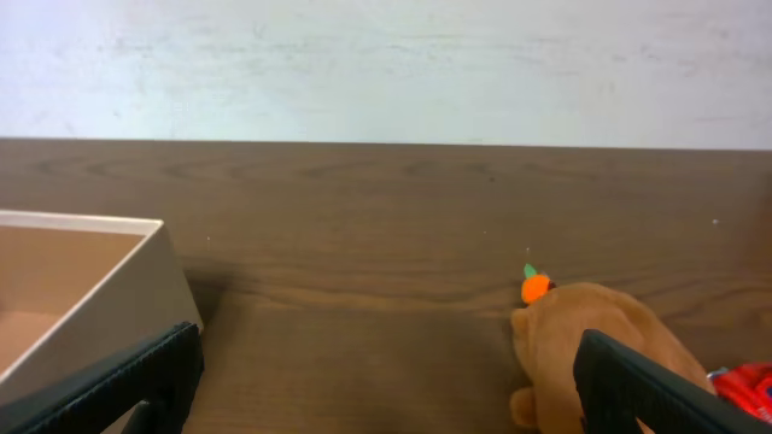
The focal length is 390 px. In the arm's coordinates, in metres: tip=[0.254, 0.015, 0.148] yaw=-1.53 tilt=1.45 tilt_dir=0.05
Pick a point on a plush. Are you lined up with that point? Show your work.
Plush: at (565, 349)
Going straight down, the gripper lands: below the image
Offset right in the image ≈ 0.092 m
Offset up in the image ≈ 0.079 m
Image right, in the arm's axes = (cos(yaw), sin(yaw)) = (cos(-1.53), sin(-1.53)) = (0.041, -0.999)
Image up, in the arm's axes = (-sin(yaw), cos(yaw)) = (0.999, 0.041)
Move = offset right · image right + offset up · image up = 0.092 · (0.041, -0.999) + 0.079 · (0.999, 0.041) = (0.083, -0.089) m
New position = tip + move = (0.254, 0.015) + (0.083, -0.089) = (0.337, -0.074) m
Length of the move = √(0.083² + (-0.089)²) = 0.122 m
Lined up (within 0.02 m)? 0.122 ≥ 0.02, so no
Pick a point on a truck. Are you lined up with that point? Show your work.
Truck: at (742, 386)
Going straight down, the gripper lands: below the image
Offset right in the image ≈ 0.193 m
Offset up in the image ≈ 0.074 m
Image right, in the arm's axes = (cos(yaw), sin(yaw)) = (cos(-1.53), sin(-1.53)) = (0.041, -0.999)
Image up, in the arm's axes = (-sin(yaw), cos(yaw)) = (0.999, 0.041)
Move = offset right · image right + offset up · image up = 0.193 · (0.041, -0.999) + 0.074 · (0.999, 0.041) = (0.082, -0.190) m
New position = tip + move = (0.254, 0.015) + (0.082, -0.190) = (0.336, -0.175) m
Length of the move = √(0.082² + (-0.190)²) = 0.207 m
Lined up (within 0.02 m)? 0.207 ≥ 0.02, so no
